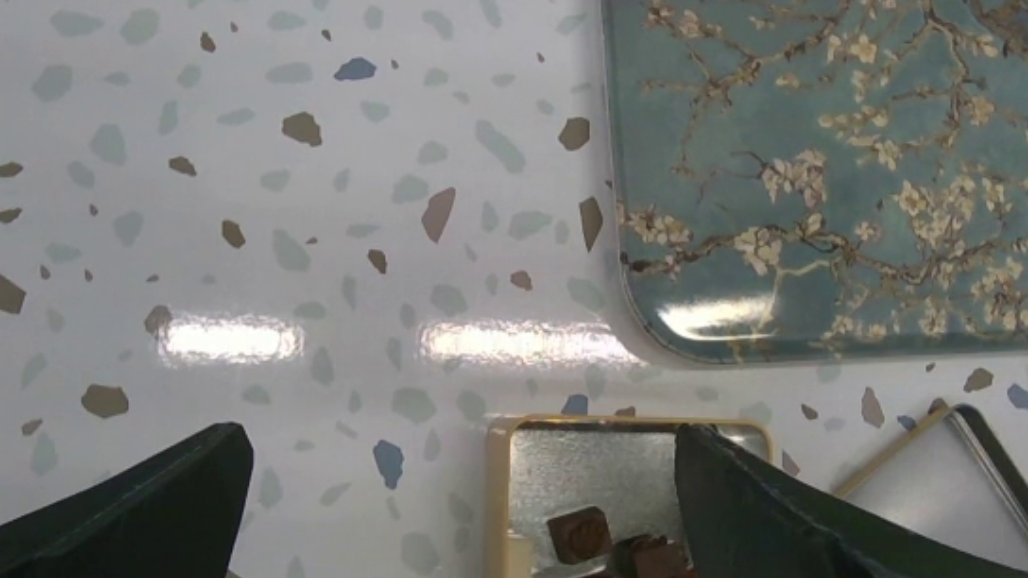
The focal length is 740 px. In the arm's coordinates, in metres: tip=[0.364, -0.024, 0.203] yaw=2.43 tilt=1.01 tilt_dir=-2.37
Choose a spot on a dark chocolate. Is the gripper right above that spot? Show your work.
Dark chocolate: pixel (582, 531)
Where the gripper would land: (413, 436)
Error right in the picture ≈ 0.075 m
Error up in the picture ≈ -0.041 m
Picture right, in the arm's axes = (cos(yaw), sin(yaw)) = (cos(2.43), sin(2.43)) = (-0.757, 0.653)
Picture up, in the arm's axes = (-sin(yaw), cos(yaw)) = (-0.653, -0.757)
Move = error right × picture right + error up × picture up = 0.075 × (-0.757, 0.653) + (-0.041) × (-0.653, -0.757) = (-0.030, 0.080) m
Target = tip + move = (0.364, -0.024) + (-0.030, 0.080) = (0.334, 0.056) m
Distance to move = √((-0.030)² + 0.080²) = 0.085 m
Lined up (within 0.02 m)? 0.085 ≥ 0.02, so no
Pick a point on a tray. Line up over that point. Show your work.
Tray: pixel (851, 148)
Where the gripper would land: (413, 436)
Error right in the picture ≈ 0.223 m
Error up in the picture ≈ 0.149 m
Picture right, in the arm's axes = (cos(yaw), sin(yaw)) = (cos(2.43), sin(2.43)) = (-0.757, 0.653)
Picture up, in the arm's axes = (-sin(yaw), cos(yaw)) = (-0.653, -0.757)
Move = error right × picture right + error up × picture up = 0.223 × (-0.757, 0.653) + 0.149 × (-0.653, -0.757) = (-0.266, 0.033) m
Target = tip + move = (0.364, -0.024) + (-0.266, 0.033) = (0.098, 0.009) m
Distance to move = √((-0.266)² + 0.033²) = 0.268 m
Lined up before the move (within 0.02 m)? 0.268 ≥ 0.02, so no
